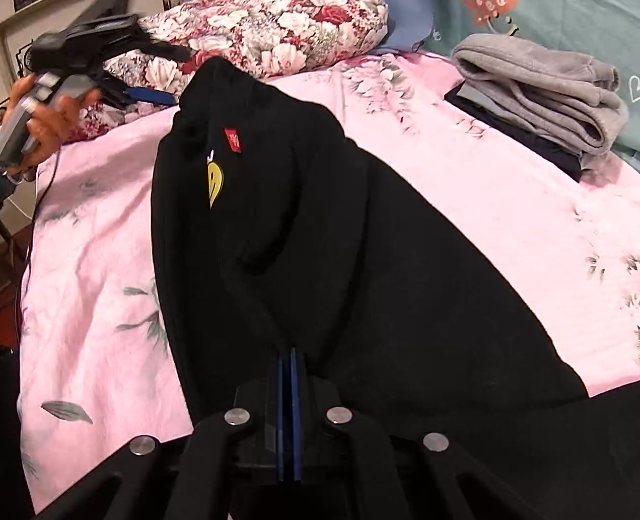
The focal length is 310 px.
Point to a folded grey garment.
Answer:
[544,95]

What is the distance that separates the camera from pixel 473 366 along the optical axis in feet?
0.497

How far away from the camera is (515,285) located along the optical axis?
213mm

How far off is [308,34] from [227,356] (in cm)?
58.7

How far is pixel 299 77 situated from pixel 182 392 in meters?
0.545

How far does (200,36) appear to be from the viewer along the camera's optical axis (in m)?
0.418

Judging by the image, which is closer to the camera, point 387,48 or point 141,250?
point 141,250

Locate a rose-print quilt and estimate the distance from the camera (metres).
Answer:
[281, 19], 0.465 metres

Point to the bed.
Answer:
[469, 190]

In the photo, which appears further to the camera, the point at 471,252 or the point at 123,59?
the point at 123,59

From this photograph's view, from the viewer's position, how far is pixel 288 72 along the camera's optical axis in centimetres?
52.2

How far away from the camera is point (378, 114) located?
39.5 centimetres

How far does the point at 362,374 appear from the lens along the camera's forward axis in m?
0.150

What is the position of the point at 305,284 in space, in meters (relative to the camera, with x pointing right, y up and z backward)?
(-0.008, -0.014, -0.175)

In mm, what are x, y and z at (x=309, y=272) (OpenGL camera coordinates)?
(-6, -7, -179)

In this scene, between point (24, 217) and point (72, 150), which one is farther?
point (24, 217)

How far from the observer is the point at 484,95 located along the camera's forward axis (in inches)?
13.78

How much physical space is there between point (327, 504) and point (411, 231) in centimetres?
16.7

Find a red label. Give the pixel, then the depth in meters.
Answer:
[233,140], 0.235 meters

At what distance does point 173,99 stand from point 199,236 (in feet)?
0.736

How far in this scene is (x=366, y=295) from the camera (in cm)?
17.5
